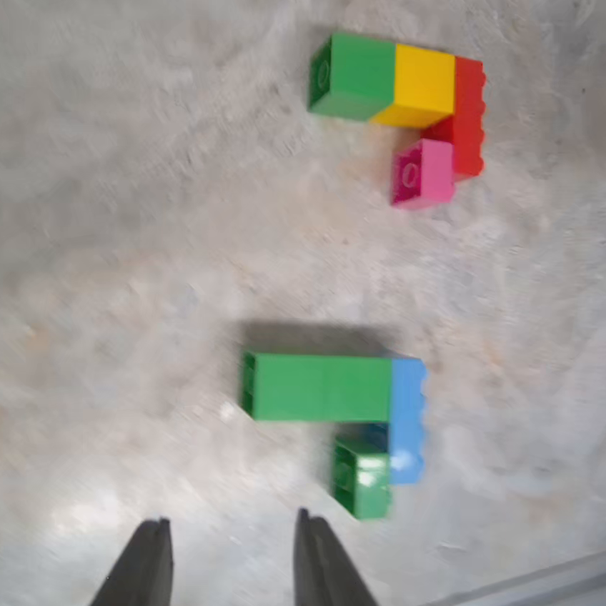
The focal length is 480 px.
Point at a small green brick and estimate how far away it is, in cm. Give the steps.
Location: (361, 491)
Edge pixels: (332, 479), (388, 479)
Size in the image = 388 - 332 = 56 px
True size ≈ 3.1 cm
Distance = focal length × true size / size in the image = 480 × 3.1 / 56 = 26.6 cm
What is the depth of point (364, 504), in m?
0.26
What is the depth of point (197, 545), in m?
0.26
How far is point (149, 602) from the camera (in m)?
0.07
